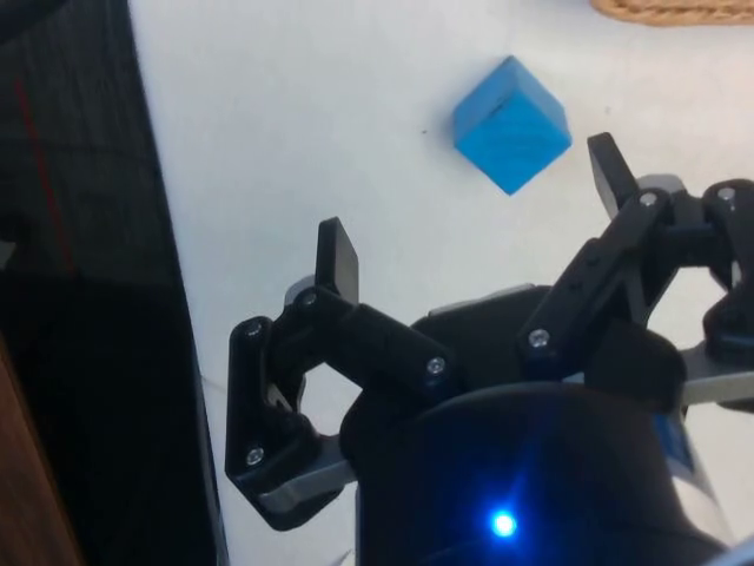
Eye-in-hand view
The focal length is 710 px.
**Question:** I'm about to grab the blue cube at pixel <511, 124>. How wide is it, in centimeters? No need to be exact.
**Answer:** It measures about 7 cm.

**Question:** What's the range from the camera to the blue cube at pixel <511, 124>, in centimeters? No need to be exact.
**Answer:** Close to 41 cm.

